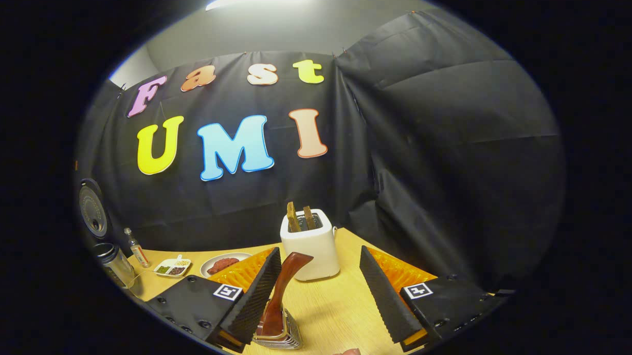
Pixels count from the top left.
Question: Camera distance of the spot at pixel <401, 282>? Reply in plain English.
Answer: Depth: 7.1 cm.

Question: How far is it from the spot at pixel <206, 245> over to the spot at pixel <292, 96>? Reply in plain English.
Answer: Around 96.8 cm, point to point.

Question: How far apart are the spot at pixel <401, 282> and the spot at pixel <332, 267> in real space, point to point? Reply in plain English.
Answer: Just about 32.4 cm.

